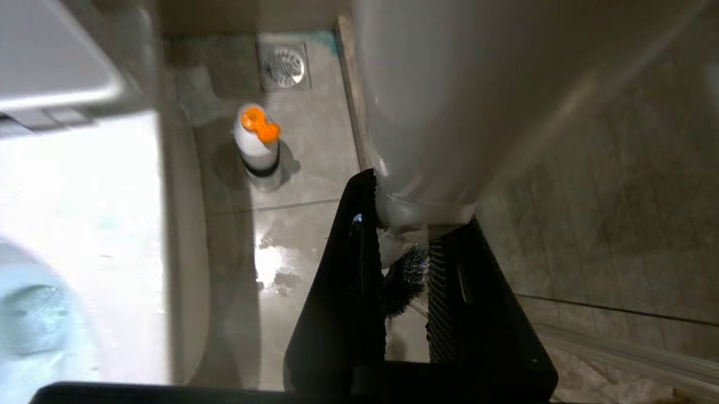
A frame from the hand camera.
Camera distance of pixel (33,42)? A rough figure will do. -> ~0.22 m.
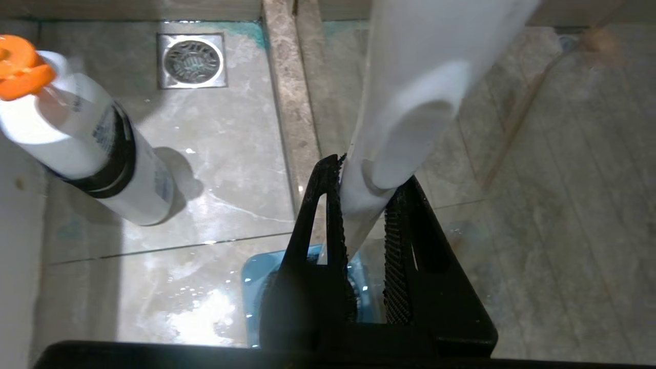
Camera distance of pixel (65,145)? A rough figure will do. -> ~0.23 m.
